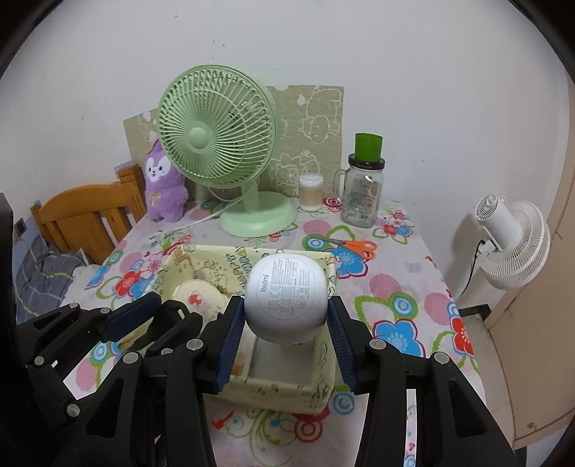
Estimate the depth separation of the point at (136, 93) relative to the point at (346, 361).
0.308 m

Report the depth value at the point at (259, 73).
0.382 m

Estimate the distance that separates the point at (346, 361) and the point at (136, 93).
0.696 m

